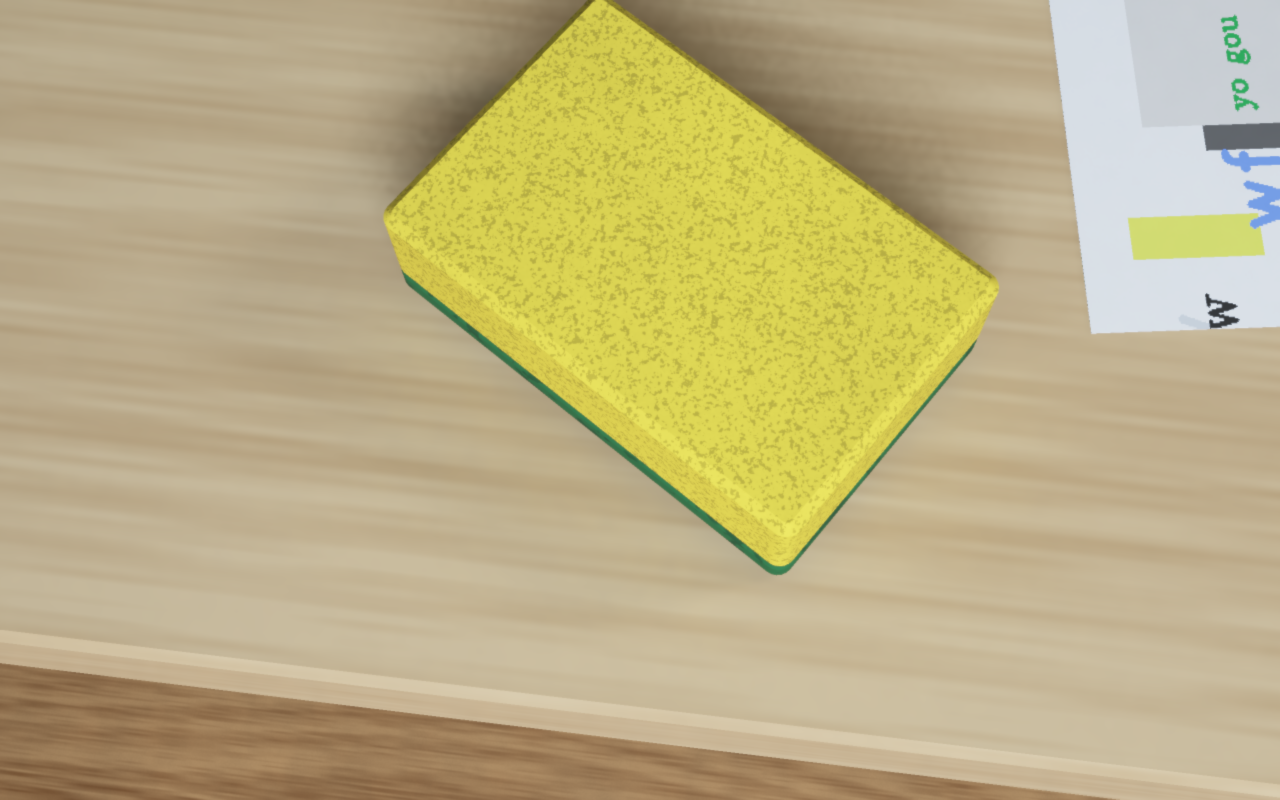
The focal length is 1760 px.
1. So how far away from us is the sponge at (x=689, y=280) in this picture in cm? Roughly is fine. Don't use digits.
Thirty-two centimetres.
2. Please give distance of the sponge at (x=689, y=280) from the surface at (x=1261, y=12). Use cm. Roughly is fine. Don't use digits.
Fourteen centimetres.
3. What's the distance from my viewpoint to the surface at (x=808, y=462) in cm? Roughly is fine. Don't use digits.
Thirty-one centimetres.
